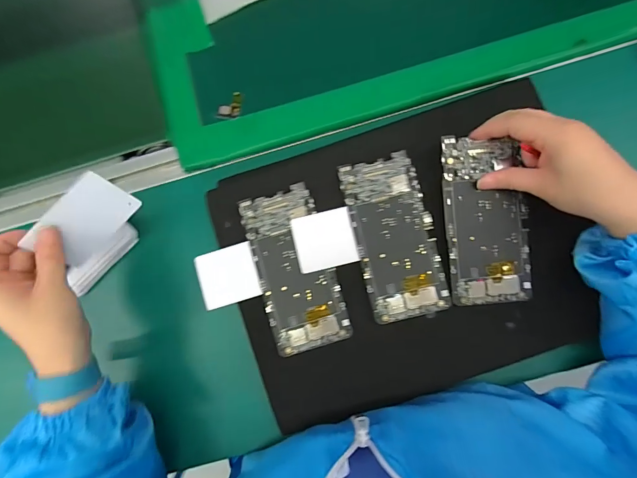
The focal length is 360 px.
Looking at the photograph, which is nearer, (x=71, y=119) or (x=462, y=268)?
(x=462, y=268)

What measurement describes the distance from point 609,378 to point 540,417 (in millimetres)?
93

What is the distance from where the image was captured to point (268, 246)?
0.352 m

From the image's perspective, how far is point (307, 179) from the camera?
359 millimetres

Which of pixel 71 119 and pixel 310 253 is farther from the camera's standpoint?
pixel 71 119

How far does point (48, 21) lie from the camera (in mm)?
526

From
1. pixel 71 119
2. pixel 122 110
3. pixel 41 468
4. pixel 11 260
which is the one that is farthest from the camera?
pixel 122 110

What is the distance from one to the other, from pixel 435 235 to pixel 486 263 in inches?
2.08

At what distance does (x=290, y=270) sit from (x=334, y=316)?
0.201 ft

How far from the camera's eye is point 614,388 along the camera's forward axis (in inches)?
11.80

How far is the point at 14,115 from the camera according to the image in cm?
43.2

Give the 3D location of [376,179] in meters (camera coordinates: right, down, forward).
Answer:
(0.057, -0.059, 0.353)

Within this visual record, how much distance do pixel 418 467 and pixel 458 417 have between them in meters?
0.052

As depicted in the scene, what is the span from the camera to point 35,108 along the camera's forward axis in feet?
1.517

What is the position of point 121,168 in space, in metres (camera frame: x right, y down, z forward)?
(-0.224, -0.081, 0.412)

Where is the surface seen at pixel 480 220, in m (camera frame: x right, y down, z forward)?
(0.151, -0.017, 0.334)

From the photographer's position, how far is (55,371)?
286 mm

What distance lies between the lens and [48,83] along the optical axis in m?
0.484

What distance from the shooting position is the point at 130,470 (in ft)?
1.007

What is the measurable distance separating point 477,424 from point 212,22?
0.471 metres

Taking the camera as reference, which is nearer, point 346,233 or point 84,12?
point 346,233

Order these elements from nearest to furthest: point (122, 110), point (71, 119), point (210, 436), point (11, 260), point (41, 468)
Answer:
1. point (41, 468)
2. point (11, 260)
3. point (210, 436)
4. point (71, 119)
5. point (122, 110)

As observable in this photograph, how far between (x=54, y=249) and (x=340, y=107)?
301mm
